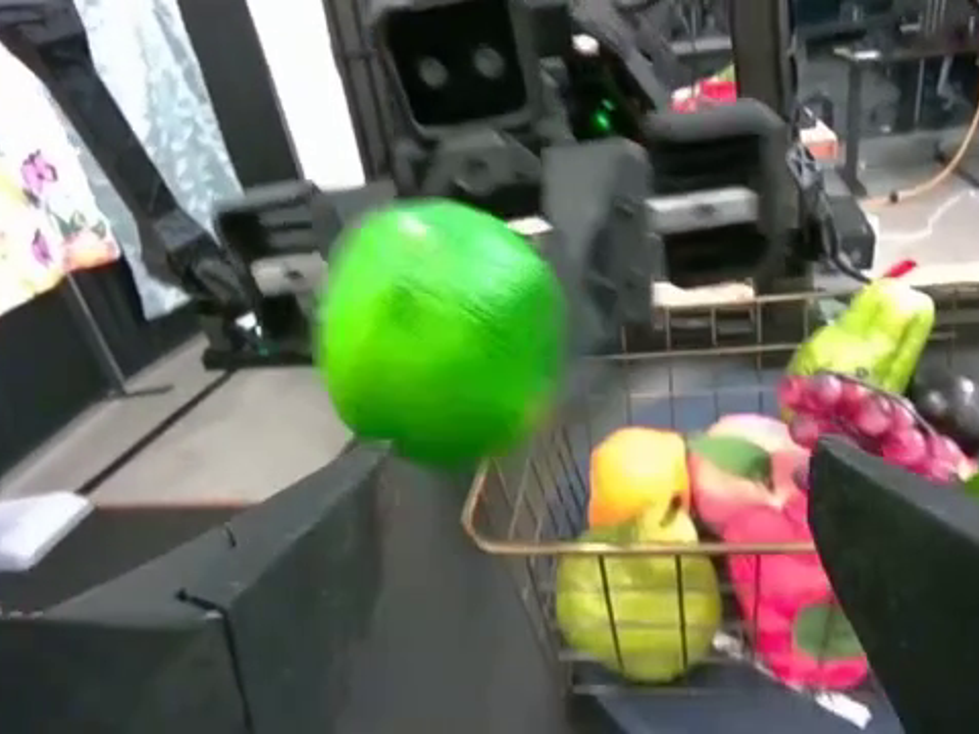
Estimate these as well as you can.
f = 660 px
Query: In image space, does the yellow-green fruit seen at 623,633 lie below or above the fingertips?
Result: below
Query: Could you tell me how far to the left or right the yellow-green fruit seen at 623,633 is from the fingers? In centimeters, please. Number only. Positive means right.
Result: +2.2
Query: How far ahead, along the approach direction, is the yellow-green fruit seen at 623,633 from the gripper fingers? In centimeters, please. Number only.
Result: 13.6
